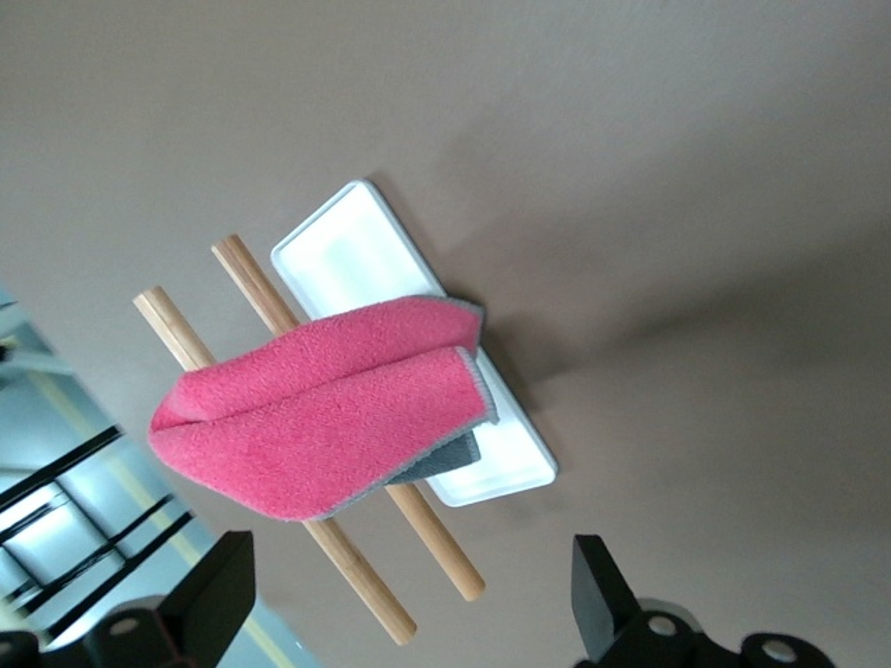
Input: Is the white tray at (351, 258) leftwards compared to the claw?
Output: Yes.
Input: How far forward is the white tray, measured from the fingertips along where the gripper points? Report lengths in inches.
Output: 8.1 inches.
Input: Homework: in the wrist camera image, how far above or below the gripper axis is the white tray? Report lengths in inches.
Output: 3.9 inches up.
